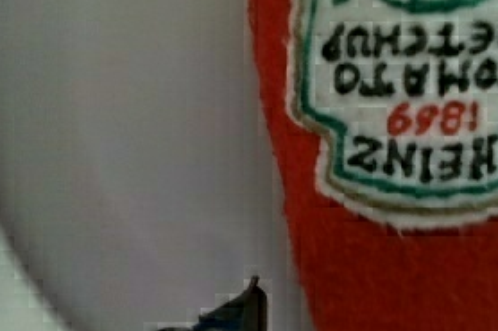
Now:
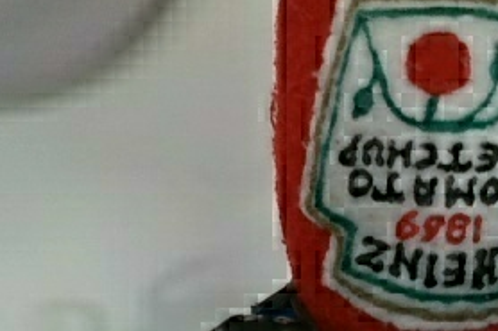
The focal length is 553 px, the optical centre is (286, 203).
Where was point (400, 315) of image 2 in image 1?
moved
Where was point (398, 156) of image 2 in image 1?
moved
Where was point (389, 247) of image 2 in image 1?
moved
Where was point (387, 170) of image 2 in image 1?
moved
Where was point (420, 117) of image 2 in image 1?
moved
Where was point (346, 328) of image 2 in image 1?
moved
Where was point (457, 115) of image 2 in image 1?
moved
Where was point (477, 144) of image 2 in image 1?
moved
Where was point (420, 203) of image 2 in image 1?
moved
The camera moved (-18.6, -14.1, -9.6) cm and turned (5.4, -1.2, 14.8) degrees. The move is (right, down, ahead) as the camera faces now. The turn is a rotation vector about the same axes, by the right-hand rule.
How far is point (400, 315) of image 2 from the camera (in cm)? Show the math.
Same point in image 1: it moved, so can't triangulate
Estimated depth: about 11.9 cm
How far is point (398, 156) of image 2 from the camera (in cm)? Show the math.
Same point in image 1: it moved, so can't triangulate
Estimated depth: about 11.2 cm
